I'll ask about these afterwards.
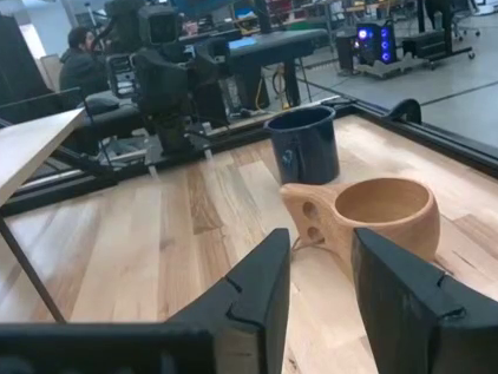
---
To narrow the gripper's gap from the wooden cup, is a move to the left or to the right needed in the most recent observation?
Right

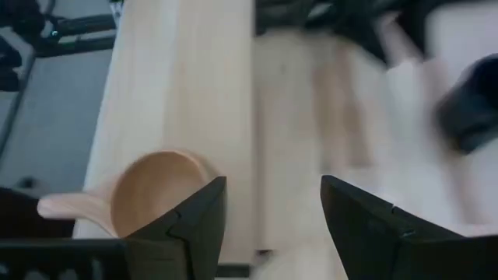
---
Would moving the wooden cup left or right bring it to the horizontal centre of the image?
Right

